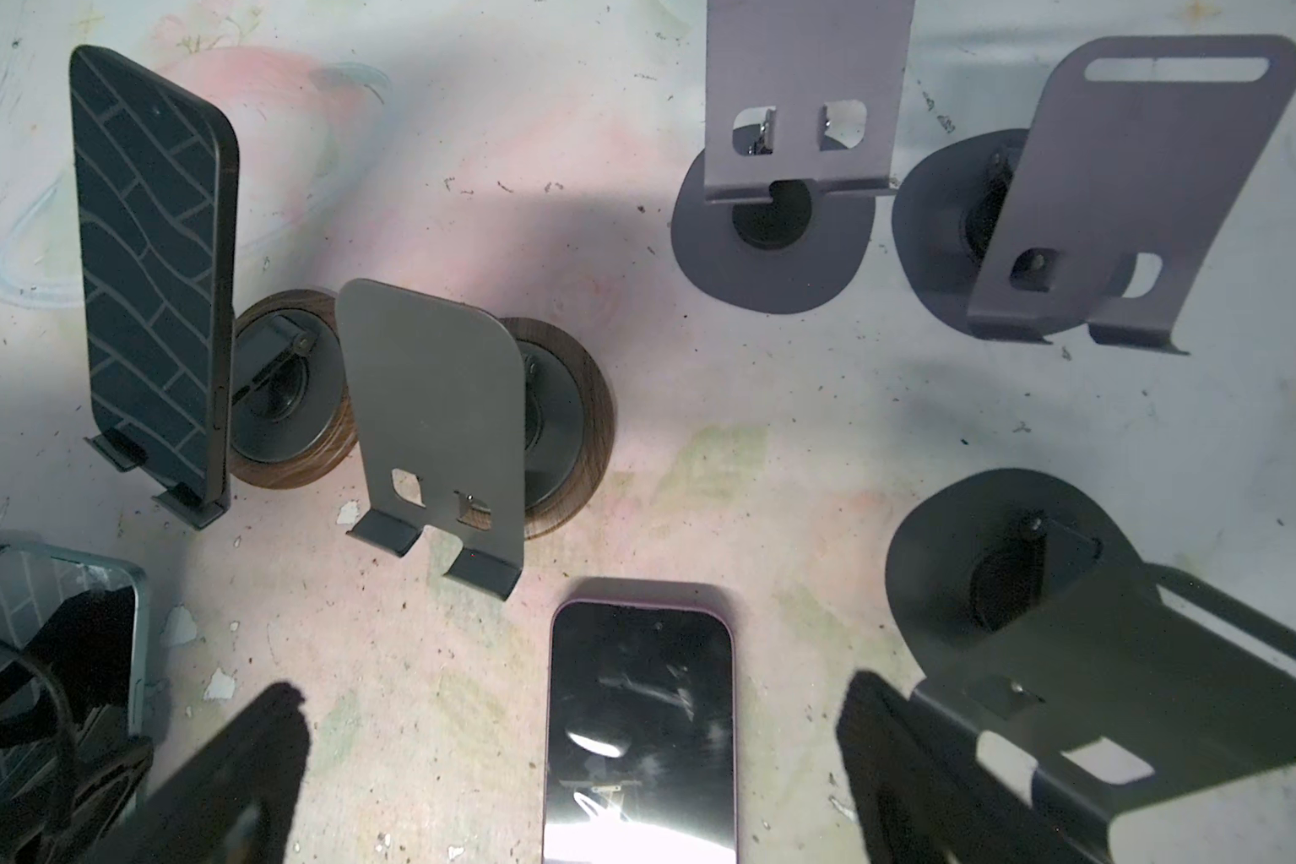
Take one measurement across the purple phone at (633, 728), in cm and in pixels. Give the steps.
True size ≈ 7.1 cm
Edges: (547, 728), (735, 728)
Size in pixels = 735 - 547 = 188 px
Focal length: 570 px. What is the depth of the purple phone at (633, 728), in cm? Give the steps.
Distance = focal length · true size / size in pixels = 570 · 7.1 / 188 = 21.5 cm
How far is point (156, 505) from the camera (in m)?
0.294
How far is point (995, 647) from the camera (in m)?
0.159
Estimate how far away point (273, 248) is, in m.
0.311
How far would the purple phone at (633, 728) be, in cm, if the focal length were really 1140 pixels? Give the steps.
Distance = focal length · true size / size in pixels = 1140 · 7.1 / 188 = 43.1 cm
